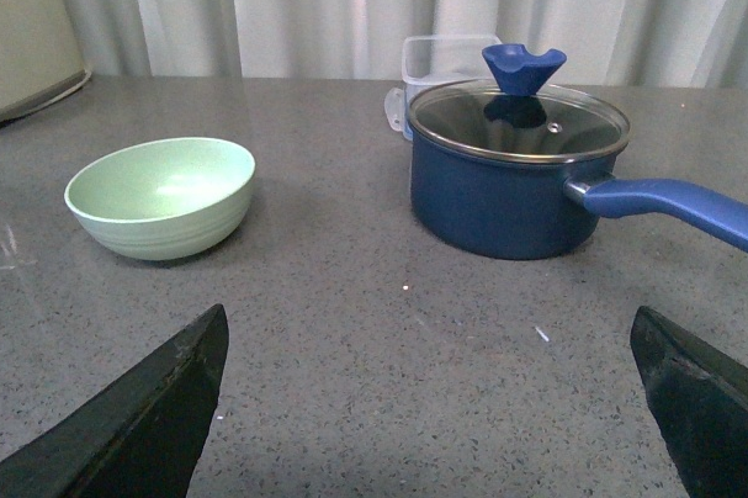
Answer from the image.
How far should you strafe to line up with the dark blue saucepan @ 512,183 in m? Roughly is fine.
0.08m to the right
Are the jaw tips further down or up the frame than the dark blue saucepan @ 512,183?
Down
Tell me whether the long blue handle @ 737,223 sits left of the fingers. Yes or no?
No
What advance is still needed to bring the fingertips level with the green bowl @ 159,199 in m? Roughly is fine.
0.29m
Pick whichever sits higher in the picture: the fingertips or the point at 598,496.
The fingertips
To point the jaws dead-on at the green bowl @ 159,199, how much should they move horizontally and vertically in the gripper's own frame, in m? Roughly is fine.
0.20m to the left and 0.13m down
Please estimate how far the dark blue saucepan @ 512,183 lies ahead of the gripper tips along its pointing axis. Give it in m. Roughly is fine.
0.22m
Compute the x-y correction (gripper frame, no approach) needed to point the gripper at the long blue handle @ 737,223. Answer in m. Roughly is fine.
0.17m to the right and 0.06m down
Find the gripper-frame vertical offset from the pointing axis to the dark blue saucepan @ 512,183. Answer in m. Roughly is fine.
0.08m down
